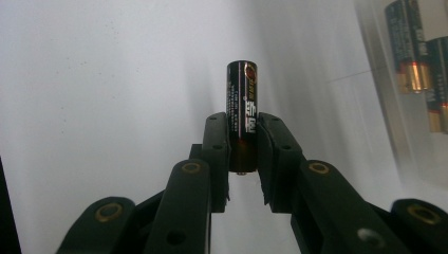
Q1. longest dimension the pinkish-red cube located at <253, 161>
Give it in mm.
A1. I don't see any pinkish-red cube in this image.

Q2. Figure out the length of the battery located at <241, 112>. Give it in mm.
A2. about 49 millimetres

